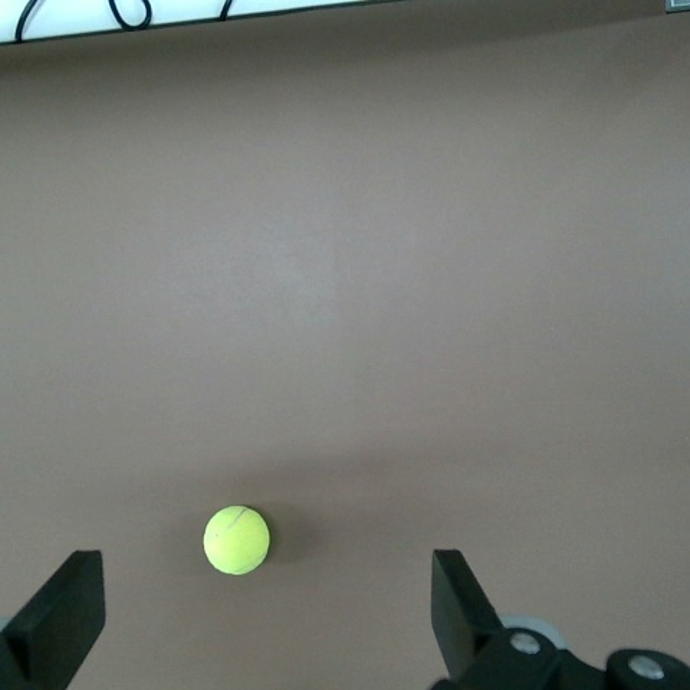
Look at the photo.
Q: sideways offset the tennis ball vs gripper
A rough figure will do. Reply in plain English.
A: It comes to 6 cm left.
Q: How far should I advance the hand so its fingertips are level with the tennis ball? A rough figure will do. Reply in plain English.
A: 38 cm along the approach axis.
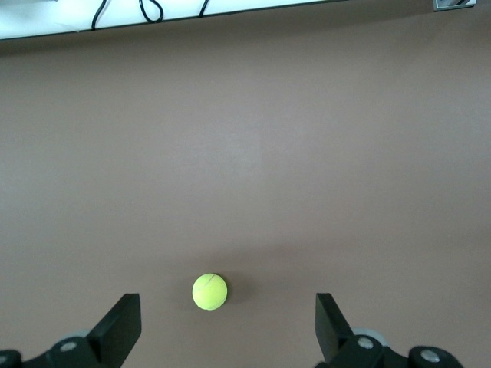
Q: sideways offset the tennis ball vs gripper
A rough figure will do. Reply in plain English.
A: It comes to 6 cm left.
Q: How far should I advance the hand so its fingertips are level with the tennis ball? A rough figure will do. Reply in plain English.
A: 38 cm along the approach axis.
